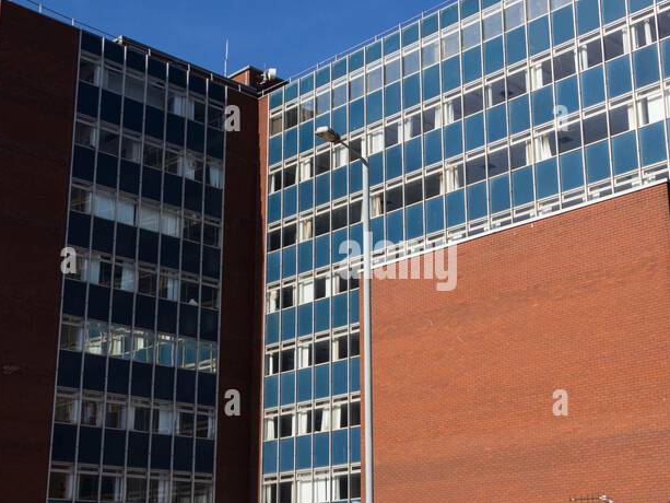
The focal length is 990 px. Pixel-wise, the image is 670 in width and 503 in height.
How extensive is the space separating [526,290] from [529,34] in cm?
1951

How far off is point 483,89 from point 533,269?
18.5 metres

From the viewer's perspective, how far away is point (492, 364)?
3302 cm

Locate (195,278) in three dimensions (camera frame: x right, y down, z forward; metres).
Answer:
(-7.52, 1.48, 53.98)

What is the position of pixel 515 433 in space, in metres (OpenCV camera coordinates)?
(5.87, 5.93, 31.60)

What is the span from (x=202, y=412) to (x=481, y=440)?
22686 millimetres

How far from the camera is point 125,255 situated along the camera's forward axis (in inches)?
2012

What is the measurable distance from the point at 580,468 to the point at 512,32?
26.1 meters

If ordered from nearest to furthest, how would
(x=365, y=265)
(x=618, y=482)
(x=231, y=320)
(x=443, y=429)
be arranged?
(x=365, y=265) → (x=618, y=482) → (x=443, y=429) → (x=231, y=320)

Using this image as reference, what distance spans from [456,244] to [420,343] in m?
3.89

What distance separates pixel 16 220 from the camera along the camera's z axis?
154 ft

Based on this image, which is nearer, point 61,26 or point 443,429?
point 443,429

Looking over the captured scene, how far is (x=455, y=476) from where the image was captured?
109ft

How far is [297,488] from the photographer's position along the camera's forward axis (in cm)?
4932

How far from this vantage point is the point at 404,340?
37.0m

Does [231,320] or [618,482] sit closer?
[618,482]

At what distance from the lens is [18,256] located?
4637 cm

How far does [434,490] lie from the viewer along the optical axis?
34.0m

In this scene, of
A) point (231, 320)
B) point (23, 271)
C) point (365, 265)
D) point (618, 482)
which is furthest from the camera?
point (231, 320)

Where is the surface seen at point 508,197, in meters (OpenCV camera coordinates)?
(8.08, -2.50, 45.67)

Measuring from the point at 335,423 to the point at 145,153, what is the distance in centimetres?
1783

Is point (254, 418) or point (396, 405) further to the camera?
point (254, 418)

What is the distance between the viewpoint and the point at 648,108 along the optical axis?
4185 centimetres
